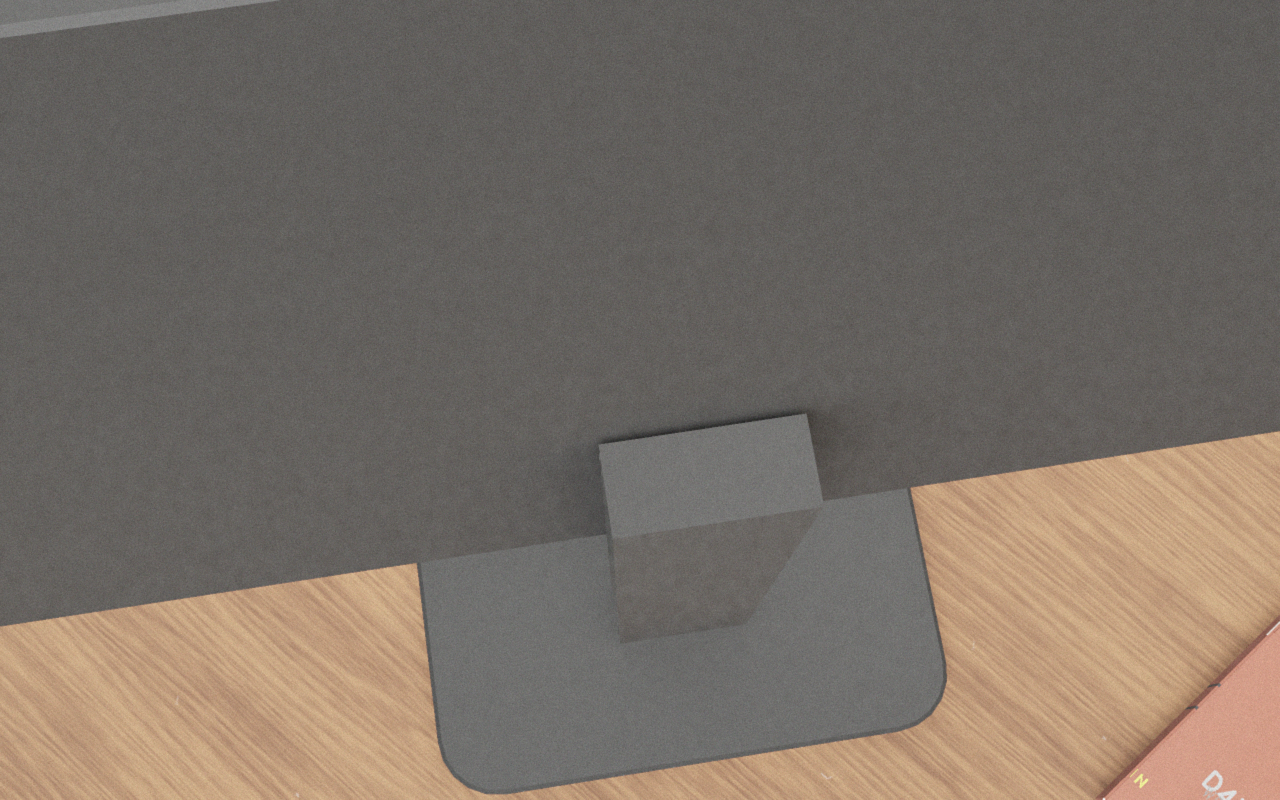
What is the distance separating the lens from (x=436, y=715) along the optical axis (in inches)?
25.08

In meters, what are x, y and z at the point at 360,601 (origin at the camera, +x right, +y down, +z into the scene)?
(-0.123, 0.088, 0.658)

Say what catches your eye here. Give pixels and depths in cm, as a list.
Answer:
- monitor (626,292): 28.0 cm

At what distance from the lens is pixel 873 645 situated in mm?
645

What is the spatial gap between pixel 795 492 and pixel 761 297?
10.2 cm

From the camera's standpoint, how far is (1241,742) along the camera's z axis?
0.632 metres

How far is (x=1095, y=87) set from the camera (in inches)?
8.79

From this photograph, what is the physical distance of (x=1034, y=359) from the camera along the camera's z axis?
0.380 meters

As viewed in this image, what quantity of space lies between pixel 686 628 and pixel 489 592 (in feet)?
0.291

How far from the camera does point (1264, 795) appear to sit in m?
0.626

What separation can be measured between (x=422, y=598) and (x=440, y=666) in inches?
1.20

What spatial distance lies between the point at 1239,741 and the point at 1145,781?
0.145ft

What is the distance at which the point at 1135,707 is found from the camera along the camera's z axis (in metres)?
0.648

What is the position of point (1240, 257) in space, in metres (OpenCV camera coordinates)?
(0.128, -0.030, 0.321)

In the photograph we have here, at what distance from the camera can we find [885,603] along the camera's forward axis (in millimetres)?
649

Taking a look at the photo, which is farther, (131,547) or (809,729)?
(809,729)

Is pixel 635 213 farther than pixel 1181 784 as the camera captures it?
No

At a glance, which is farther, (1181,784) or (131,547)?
(1181,784)
